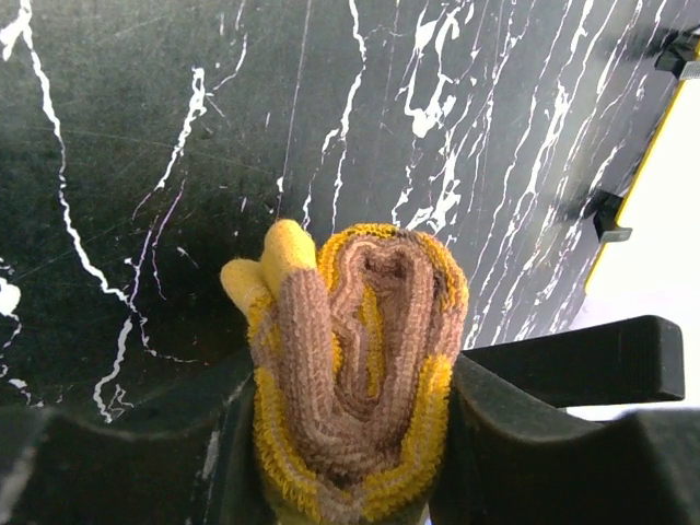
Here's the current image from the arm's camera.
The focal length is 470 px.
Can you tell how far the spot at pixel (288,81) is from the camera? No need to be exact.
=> 12 centimeters
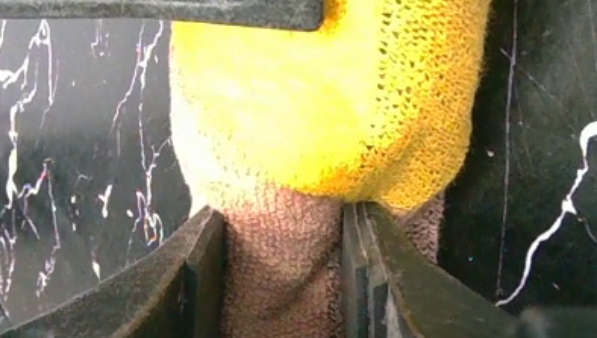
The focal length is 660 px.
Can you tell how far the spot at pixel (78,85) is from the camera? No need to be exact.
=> 29 centimeters
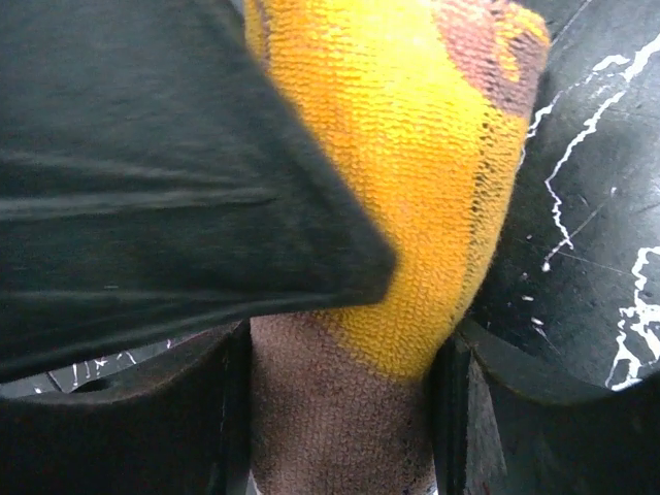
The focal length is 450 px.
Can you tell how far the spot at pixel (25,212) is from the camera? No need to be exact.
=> 6 centimeters
